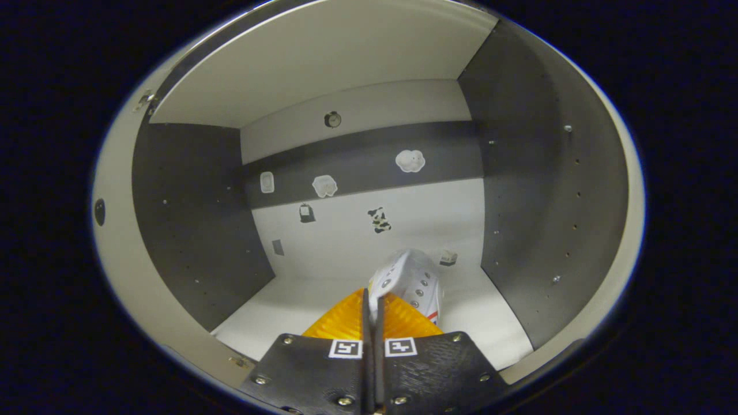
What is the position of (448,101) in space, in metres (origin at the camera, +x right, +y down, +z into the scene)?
(0.149, -0.238, 0.274)

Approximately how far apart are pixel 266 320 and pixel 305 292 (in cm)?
12.1

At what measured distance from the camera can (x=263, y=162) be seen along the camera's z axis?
36.3 centimetres

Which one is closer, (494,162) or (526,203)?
(526,203)

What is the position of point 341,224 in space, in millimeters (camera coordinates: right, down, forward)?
(-58, 28, 369)

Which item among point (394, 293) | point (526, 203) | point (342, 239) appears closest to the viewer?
point (394, 293)

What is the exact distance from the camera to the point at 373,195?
343 mm

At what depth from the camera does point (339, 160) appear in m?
0.338

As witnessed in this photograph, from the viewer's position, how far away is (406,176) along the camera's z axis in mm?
324

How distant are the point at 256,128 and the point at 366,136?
276 millimetres

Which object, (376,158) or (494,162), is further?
(376,158)

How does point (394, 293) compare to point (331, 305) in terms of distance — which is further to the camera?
point (331, 305)

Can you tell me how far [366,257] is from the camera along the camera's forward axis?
14.85 inches

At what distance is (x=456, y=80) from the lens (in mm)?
257

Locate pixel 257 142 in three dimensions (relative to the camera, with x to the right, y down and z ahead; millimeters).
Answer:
(-265, -187, 353)

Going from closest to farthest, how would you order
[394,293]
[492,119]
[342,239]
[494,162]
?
1. [394,293]
2. [492,119]
3. [494,162]
4. [342,239]

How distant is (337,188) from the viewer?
35.2 centimetres

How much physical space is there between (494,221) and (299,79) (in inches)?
16.96

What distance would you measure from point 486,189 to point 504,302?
22.8 centimetres

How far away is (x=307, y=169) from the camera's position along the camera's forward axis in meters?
0.352

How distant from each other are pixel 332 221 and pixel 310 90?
0.304m

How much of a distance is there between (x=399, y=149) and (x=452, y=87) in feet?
0.643

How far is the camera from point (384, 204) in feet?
1.126
